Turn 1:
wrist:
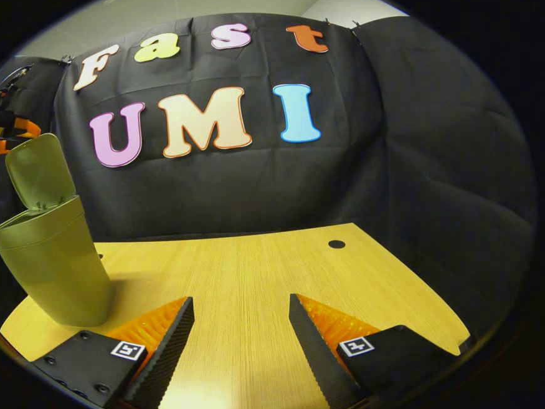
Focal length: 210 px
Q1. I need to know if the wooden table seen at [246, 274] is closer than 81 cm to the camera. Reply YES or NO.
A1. YES

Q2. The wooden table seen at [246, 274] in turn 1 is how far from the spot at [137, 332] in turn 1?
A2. about 41 cm

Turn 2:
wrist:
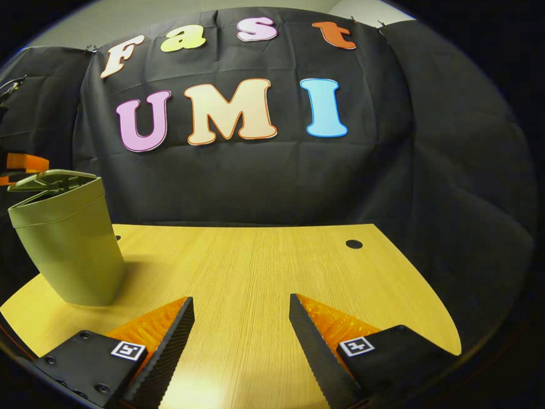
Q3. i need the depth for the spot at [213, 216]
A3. about 82 cm

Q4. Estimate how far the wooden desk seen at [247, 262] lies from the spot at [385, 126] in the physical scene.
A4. about 81 cm

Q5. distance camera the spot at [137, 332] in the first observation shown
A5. about 7 cm

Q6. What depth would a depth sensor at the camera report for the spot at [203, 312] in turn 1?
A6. about 32 cm

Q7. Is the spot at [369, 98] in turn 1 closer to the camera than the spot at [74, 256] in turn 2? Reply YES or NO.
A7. NO

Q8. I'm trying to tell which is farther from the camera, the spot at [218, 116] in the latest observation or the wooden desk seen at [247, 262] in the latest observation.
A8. the spot at [218, 116] in the latest observation

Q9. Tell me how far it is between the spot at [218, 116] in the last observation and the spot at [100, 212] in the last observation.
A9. about 59 cm

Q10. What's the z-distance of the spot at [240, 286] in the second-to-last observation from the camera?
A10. about 42 cm

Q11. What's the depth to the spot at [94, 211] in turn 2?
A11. about 30 cm

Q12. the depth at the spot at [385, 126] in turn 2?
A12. about 72 cm

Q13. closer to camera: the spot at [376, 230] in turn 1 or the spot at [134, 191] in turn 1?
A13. the spot at [134, 191] in turn 1

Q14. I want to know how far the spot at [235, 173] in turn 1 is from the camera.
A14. about 76 cm

